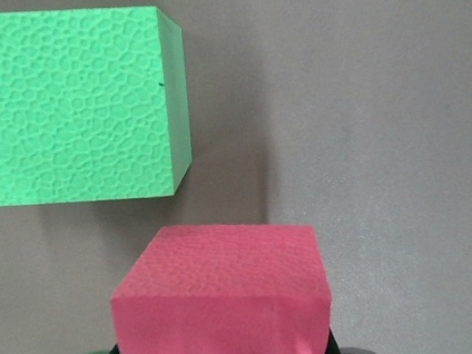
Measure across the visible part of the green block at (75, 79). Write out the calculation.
Physical size ≈ 6.1 cm
Edge pixels: (71, 11), (83, 202)
Size in pixels = √((83 - 71)² + (202 - 11)²) = 191 px
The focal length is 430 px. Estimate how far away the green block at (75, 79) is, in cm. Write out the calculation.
Distance = focal length × physical size / size in pixels = 430 × 6.1 / 191 = 13.7 cm
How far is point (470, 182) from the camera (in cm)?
21.7
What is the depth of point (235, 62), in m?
0.197
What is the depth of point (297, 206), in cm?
21.3
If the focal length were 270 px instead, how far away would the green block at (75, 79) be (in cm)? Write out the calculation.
Distance = focal length × physical size / size in pixels = 270 × 6.1 / 191 = 8.6 cm
